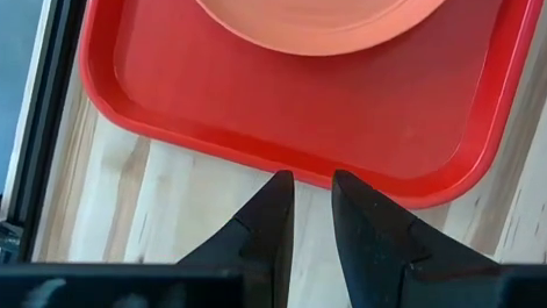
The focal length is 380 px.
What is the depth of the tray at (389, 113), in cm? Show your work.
Physical size ≈ 35.9 cm
Edges: (80, 59), (524, 59)
Apparent size = 524 - 80 = 444 px
Depth = focal length * physical size / apparent size = 380 * 35.9 / 444 = 30.7 cm
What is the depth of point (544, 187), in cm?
29.8
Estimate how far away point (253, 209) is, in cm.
7.8
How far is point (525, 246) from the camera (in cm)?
30.2
